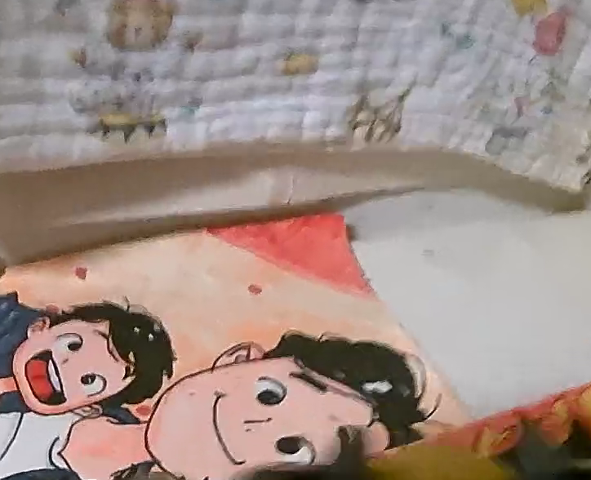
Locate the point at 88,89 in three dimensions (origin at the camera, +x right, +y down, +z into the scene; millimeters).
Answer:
(-92, -65, 246)

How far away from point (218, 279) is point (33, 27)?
6.18 inches

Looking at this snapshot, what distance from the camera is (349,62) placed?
284 mm

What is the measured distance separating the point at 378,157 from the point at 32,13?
0.655 feet

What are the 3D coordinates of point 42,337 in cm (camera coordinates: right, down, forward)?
(-12.5, 4.3, 27.2)

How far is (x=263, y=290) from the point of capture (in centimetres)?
31.0

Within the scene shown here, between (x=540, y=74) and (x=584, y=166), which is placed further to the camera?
(x=584, y=166)

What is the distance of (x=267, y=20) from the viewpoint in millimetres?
265

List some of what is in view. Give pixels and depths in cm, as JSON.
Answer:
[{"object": "white table", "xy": [504, 291], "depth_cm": 31.3}, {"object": "cartoon picture sheets", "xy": [177, 381], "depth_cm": 25.4}]

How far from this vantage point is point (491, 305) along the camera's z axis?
30.4cm

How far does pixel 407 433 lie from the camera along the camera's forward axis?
8.98 inches

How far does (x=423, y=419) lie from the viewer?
234 mm

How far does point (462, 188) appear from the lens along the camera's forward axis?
36.7 cm

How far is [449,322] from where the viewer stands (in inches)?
11.55

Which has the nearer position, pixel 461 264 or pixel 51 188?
pixel 51 188

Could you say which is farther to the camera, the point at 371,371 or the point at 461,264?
the point at 461,264

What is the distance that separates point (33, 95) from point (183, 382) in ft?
0.448

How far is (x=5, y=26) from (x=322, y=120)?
15.7cm
